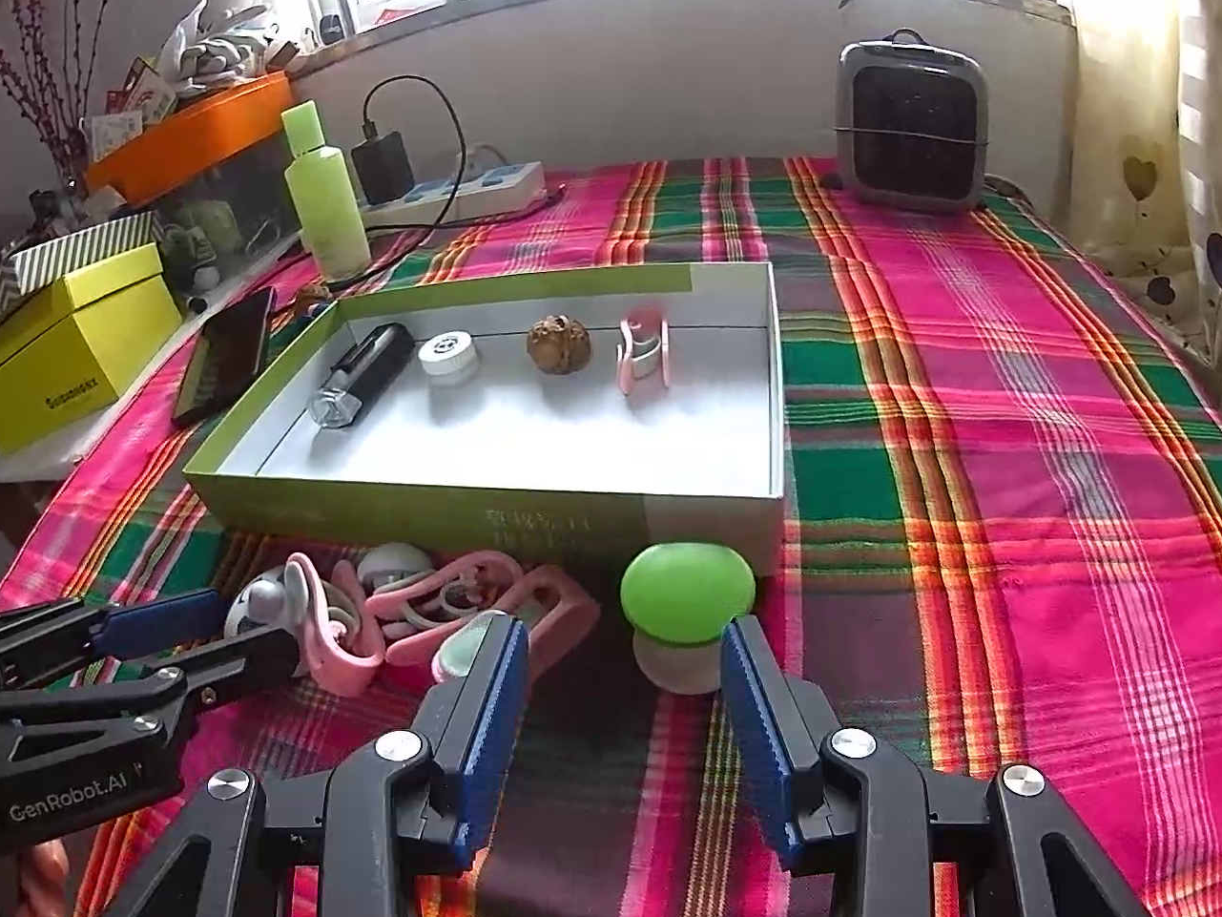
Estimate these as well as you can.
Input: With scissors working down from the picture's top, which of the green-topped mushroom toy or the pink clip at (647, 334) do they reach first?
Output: the pink clip
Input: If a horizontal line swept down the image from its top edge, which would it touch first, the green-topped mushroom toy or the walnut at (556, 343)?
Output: the walnut
